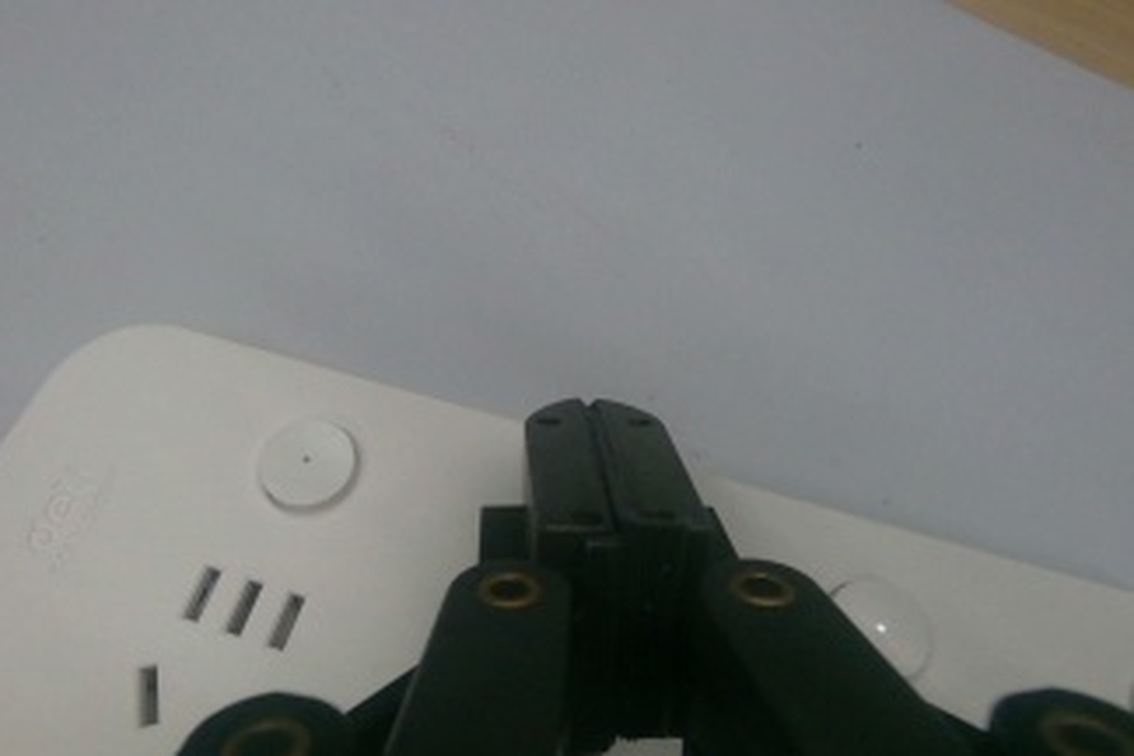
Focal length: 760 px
For the round button near [309, 456], the width is 0.014 meters.
